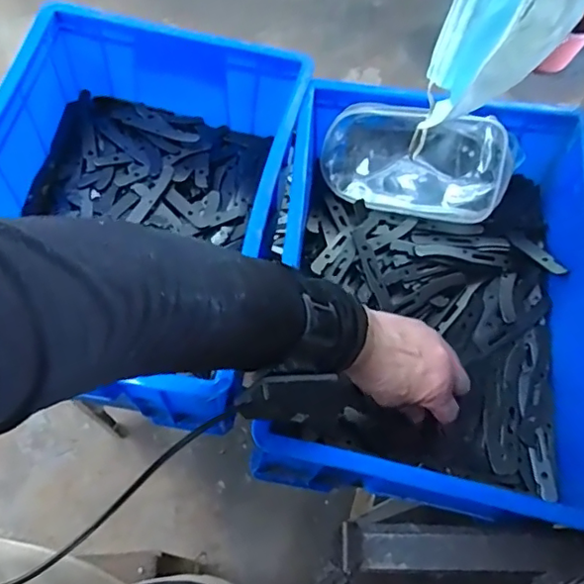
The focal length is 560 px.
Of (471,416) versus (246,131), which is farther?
(246,131)

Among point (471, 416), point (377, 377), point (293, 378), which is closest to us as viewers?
point (293, 378)

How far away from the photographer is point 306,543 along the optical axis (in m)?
1.136

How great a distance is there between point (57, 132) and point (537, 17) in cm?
55.1

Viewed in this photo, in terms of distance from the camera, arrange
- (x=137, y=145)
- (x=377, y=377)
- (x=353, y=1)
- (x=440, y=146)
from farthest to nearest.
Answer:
(x=353, y=1) → (x=137, y=145) → (x=440, y=146) → (x=377, y=377)

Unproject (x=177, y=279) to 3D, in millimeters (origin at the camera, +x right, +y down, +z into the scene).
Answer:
(-55, -6, 267)

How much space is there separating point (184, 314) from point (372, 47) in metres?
1.647

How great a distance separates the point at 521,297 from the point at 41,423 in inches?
38.71

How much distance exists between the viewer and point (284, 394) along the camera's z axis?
350mm

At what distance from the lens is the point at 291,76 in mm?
634

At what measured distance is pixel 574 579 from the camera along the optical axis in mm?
438

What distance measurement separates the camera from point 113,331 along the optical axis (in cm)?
24.1

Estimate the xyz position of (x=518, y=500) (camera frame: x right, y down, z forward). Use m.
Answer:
(0.167, 0.154, 0.411)

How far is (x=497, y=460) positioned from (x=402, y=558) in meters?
0.131

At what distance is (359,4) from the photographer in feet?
5.745

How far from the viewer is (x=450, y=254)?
1.939 ft

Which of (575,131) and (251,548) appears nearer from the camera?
(575,131)

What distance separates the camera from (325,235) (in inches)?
24.26

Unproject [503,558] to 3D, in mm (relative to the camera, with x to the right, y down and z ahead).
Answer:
(171, 216, 450)

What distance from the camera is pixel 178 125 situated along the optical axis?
0.704m

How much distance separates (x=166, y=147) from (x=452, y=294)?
1.217ft

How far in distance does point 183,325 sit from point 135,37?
466mm

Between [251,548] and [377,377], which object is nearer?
[377,377]
